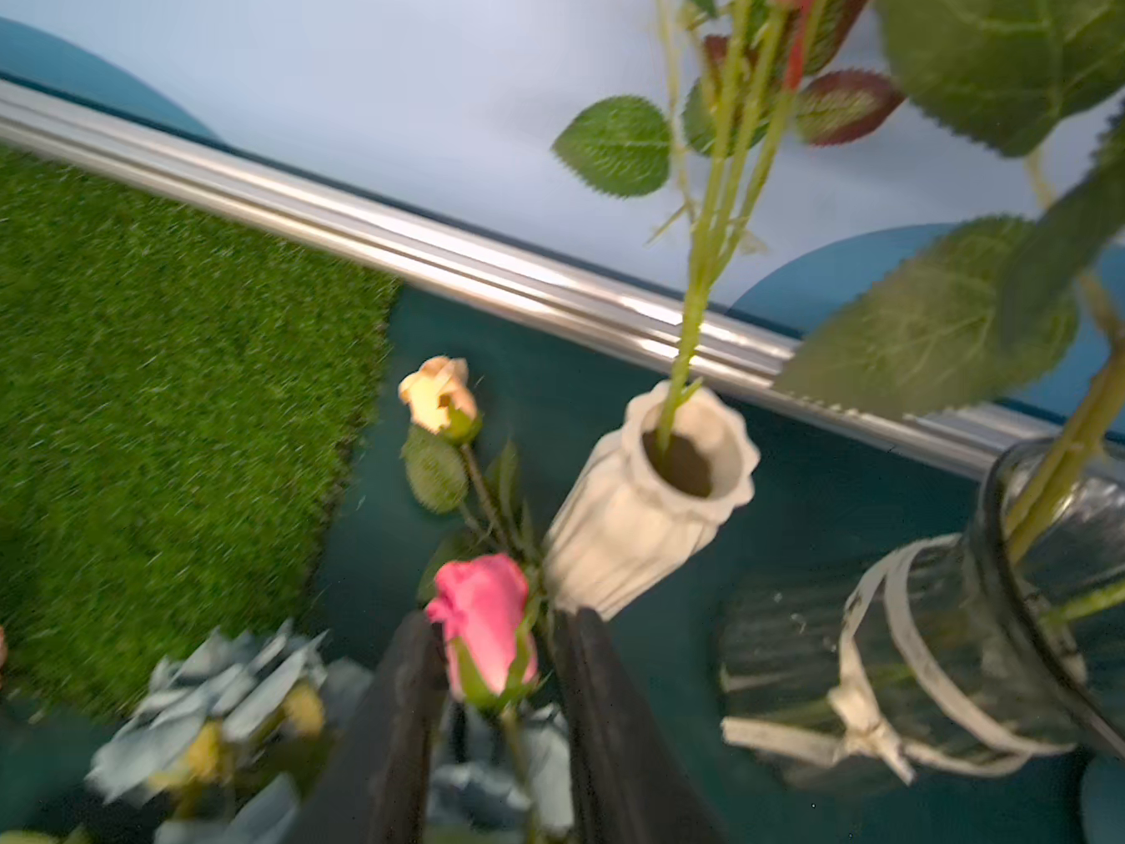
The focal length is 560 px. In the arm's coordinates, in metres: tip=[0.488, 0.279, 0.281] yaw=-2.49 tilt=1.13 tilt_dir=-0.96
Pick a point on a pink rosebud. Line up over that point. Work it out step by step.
Pink rosebud: at (480, 607)
Going straight down, the gripper lands at: (450, 749)
Offset right in the picture ≈ 0.011 m
Offset up in the picture ≈ 0.052 m
Picture right, in the arm's axes = (cos(yaw), sin(yaw)) = (cos(-2.49), sin(-2.49)) = (-0.795, -0.606)
Picture up, in the arm's axes = (-sin(yaw), cos(yaw)) = (0.606, -0.795)
Move = offset right × picture right + offset up × picture up = 0.011 × (-0.795, -0.606) + 0.052 × (0.606, -0.795) = (0.023, -0.048) m
New position = tip + move = (0.488, 0.279) + (0.023, -0.048) = (0.511, 0.231) m
Distance to move = √(0.023² + (-0.048)²) = 0.053 m
Lined up to begin with (within 0.02 m)? 0.053 ≥ 0.02, so no
